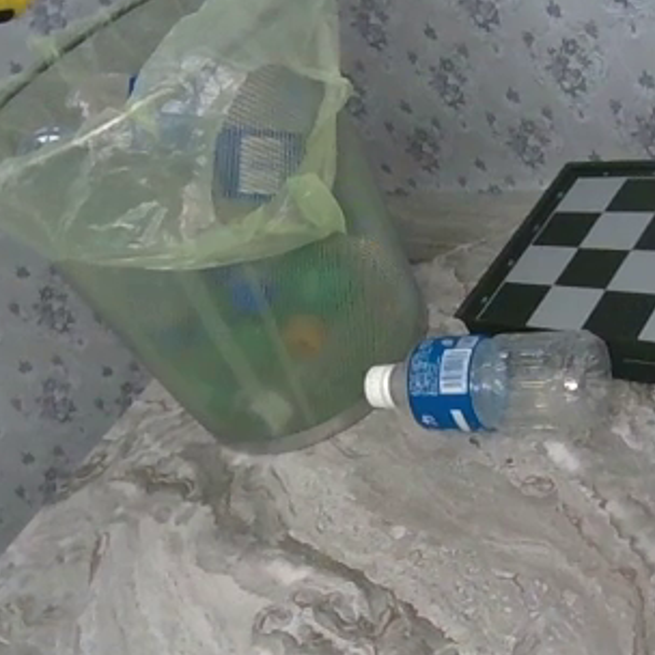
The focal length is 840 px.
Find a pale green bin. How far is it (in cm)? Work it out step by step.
Position in the image: (218, 326)
Opposite edges: (109, 324), (342, 75)
Apparent size = sqrt((342 - 109)^2 + (324 - 75)^2) = 341 px
Actual size: about 22.8 cm
Depth = focal length * actual size / apparent size = 840 * 22.8 / 341 = 56.2 cm
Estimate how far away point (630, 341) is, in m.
0.512
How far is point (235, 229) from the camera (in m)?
0.477
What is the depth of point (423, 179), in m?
0.844
